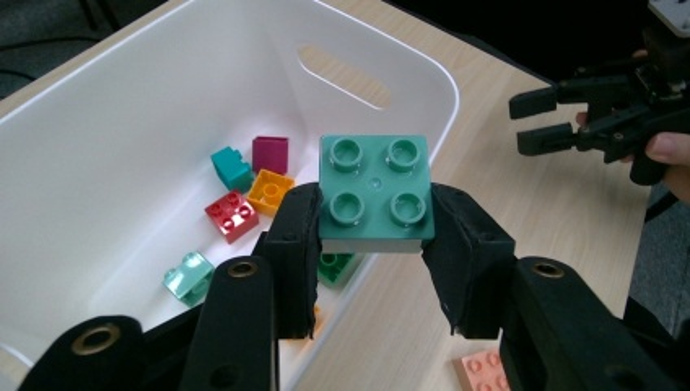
Operator: Find which of the spot at (108, 72) and the spot at (594, 163) lies farther from the camera.
Robot: The spot at (594, 163).
Operator: Find which of the spot at (179, 111) and the spot at (103, 163) lies farther from the camera.
Robot: The spot at (179, 111).
Operator: Find which of the spot at (140, 35) and the spot at (98, 297) lies farther from the camera.
Robot: The spot at (98, 297).
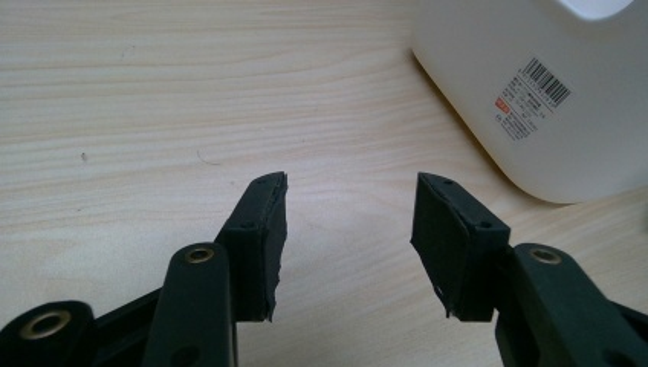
Operator: Find which of the spot at (457, 86) and the spot at (558, 120) lies farther from the camera.
Robot: The spot at (457, 86).
Operator: Find which of the spot at (254, 159) and the spot at (106, 246) lies farther from the camera.
Robot: The spot at (254, 159).
Operator: Find which of the spot at (49, 222) and the spot at (485, 26) lies farther from the camera.
Robot: The spot at (485, 26).
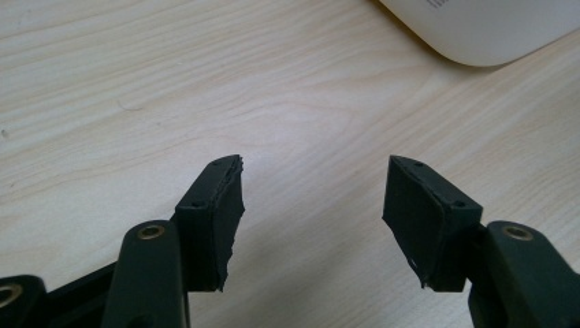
Operator: Find which of the spot at (505, 99) and the spot at (283, 186) lies farther from the camera.
Robot: The spot at (505, 99).
Operator: Find which of the spot at (196, 220) and the spot at (47, 93) lies farther from the camera.
Robot: The spot at (47, 93).
Operator: Find which of the spot at (162, 253) and the spot at (290, 129) lies farther from the camera.
Robot: The spot at (290, 129).
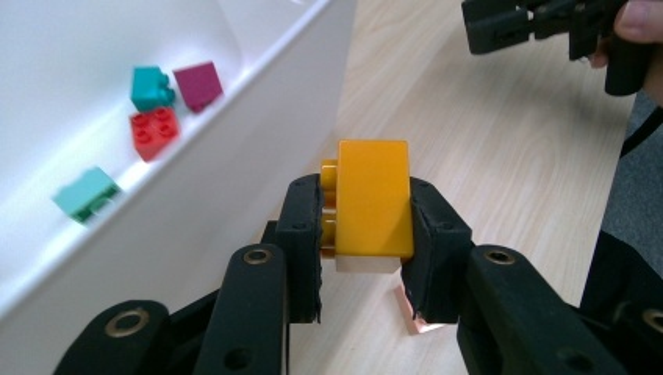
Operator: Find which of the spot at (204, 122) and the spot at (122, 27) lies farther from the camera.
Robot: The spot at (122, 27).
Operator: Find which of the spot at (587, 167) and the spot at (616, 44) lies farther from the camera.
Robot: The spot at (587, 167).
Operator: Find which of the spot at (268, 147) and the spot at (154, 130) lies farther from the camera.
Robot: The spot at (154, 130).
